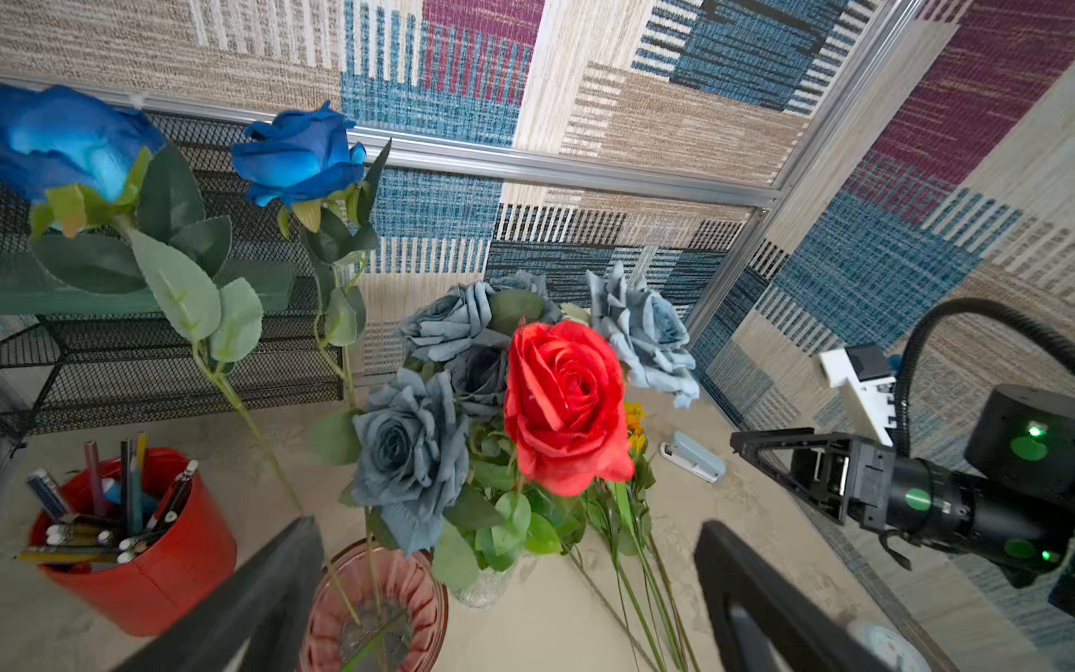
As the crow flies, the pink vase at (412,591) to the red rose at (565,423) is 0.21 m.
Measured across, the red rose comes to 0.06 m.
From the viewpoint of this photo, the red rose is 0.19 m away.
